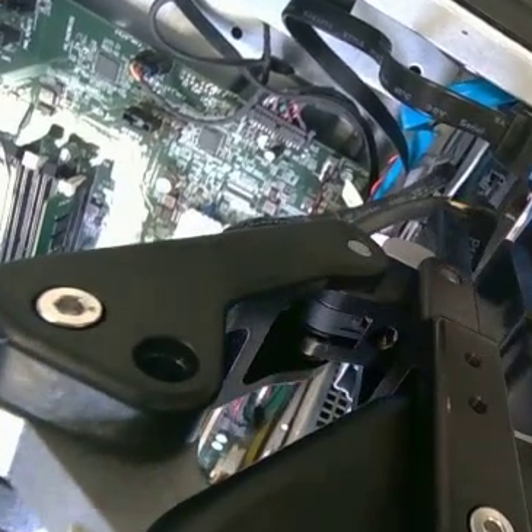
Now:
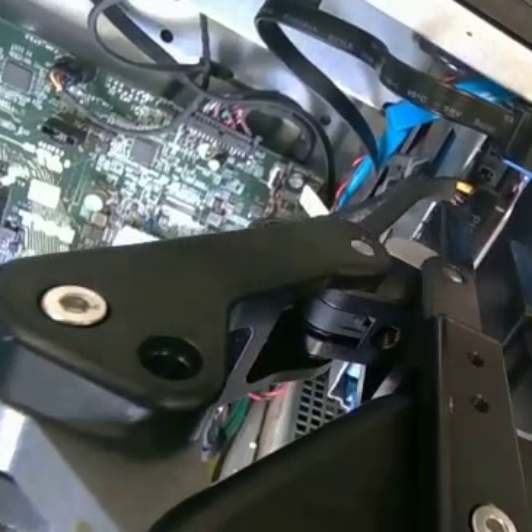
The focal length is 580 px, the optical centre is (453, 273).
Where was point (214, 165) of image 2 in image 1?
[270, 156]
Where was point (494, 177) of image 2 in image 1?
[505, 183]
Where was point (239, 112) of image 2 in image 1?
[295, 107]
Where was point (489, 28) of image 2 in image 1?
[486, 28]
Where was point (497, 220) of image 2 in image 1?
[508, 227]
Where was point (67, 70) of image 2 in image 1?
[145, 62]
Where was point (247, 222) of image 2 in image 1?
[299, 212]
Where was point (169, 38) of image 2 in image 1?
[239, 35]
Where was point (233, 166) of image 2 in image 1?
[289, 158]
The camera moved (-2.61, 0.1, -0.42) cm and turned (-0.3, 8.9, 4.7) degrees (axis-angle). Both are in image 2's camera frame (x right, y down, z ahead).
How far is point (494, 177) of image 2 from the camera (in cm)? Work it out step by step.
In image 1: (505, 183)
Lens distortion: small
Corrected for the turn = (505, 183) rotated by (0.3, -8.9, -4.7) degrees = (407, 180)
Shift in x = 407 − 494 = -87 px
Pixels from centre = 407 − 453 = -46 px
Depth = (focal length × move right − pixels from centre × move ahead) / shift = (580 × (-2.61) − (-46) × (-0.42)) / (-87) = (-1513.8 − 19.32) / (-87) = -1533.12 / (-87) = 17.6 cm
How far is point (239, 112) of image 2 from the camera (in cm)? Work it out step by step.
In image 1: (295, 107)
Lens distortion: small
Corrected for the turn = (295, 107) rotated by (0.3, -8.9, -4.7) degrees = (178, 112)
Shift in x = 178 − 239 = -61 px
Pixels from centre = 178 − 453 = -275 px
Depth = (focal length × move right − pixels from centre × move ahead) / shift = (580 × (-2.61) − (-275) × (-0.42)) / (-61) = (-1513.8 − 115.5) / (-61) = -1629.3 / (-61) = 26.7 cm
